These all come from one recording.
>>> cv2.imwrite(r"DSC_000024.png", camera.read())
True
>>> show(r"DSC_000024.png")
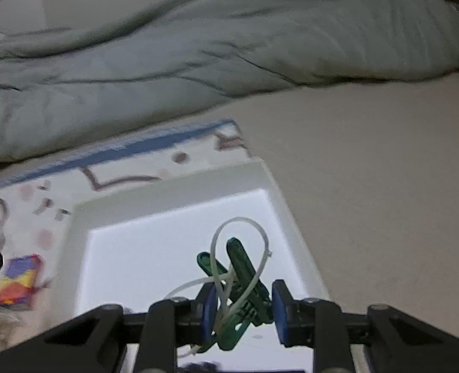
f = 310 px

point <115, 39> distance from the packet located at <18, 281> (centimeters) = 79.7
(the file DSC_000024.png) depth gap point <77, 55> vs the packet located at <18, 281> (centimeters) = 42.0
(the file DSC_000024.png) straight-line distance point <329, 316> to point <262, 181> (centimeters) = 34.5
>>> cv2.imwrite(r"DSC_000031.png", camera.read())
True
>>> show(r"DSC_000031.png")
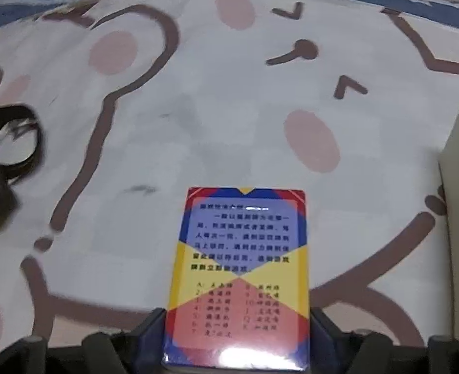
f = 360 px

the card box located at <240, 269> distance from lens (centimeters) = 13.3
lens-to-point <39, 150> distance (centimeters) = 23.2
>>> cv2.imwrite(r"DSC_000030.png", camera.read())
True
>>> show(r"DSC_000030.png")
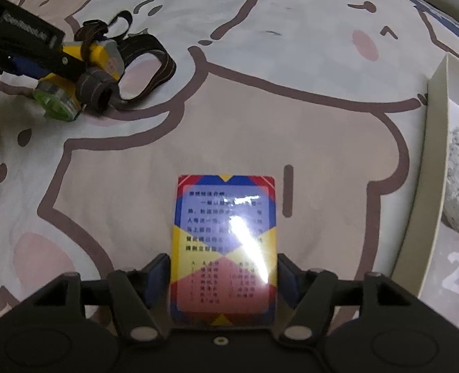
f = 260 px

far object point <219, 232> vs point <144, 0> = point <144, 0>
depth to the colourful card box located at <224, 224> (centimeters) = 12.8
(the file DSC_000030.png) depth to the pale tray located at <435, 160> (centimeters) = 14.6
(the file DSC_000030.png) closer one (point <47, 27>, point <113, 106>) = point <47, 27>
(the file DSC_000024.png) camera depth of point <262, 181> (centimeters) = 42.2
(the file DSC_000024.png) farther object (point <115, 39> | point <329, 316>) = point <115, 39>
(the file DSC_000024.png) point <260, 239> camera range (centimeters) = 37.0
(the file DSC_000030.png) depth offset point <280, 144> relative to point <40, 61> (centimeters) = 6.5
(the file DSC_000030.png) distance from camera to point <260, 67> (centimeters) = 21.0
